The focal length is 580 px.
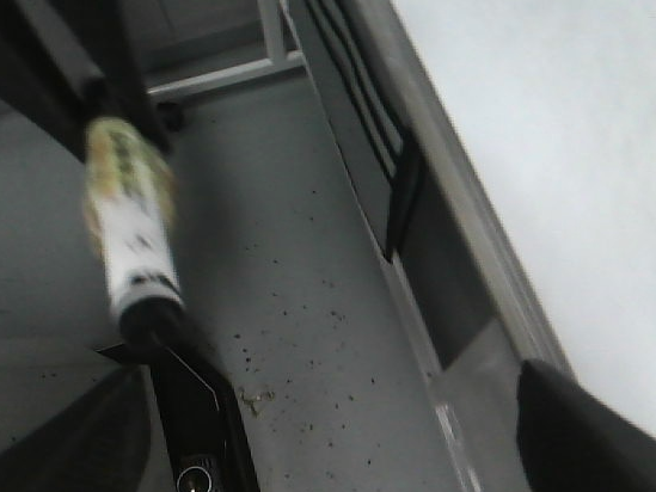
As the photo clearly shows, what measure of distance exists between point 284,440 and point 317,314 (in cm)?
22.9

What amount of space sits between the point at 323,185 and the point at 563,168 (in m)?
0.970

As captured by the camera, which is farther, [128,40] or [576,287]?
[576,287]

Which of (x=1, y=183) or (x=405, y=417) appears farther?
(x=1, y=183)

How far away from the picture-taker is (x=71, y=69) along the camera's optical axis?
0.193 m

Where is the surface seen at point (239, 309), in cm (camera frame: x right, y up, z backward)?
(-16.7, -12.1, -110.9)

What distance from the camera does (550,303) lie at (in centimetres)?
24.3

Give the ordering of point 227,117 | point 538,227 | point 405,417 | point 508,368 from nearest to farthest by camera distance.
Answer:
point 538,227 → point 508,368 → point 405,417 → point 227,117

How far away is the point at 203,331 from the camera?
3.593 feet

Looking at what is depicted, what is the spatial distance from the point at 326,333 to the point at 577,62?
887 mm

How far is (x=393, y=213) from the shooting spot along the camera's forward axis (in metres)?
0.563

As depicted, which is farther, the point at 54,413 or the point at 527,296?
the point at 54,413

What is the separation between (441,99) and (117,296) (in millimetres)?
199

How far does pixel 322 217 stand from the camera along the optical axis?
1.174 m

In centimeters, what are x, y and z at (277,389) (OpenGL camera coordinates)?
(-8.9, -25.6, -104.4)

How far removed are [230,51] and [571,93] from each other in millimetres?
1192

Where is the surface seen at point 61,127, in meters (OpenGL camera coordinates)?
(-0.080, 0.036, -0.179)

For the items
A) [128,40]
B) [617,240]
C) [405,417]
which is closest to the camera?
[128,40]

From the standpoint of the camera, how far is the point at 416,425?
1.015 m

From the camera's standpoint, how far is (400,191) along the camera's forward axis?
0.523 metres

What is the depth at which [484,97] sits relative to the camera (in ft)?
0.875

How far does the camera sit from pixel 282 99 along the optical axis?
1284 mm

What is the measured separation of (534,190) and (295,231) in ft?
3.054
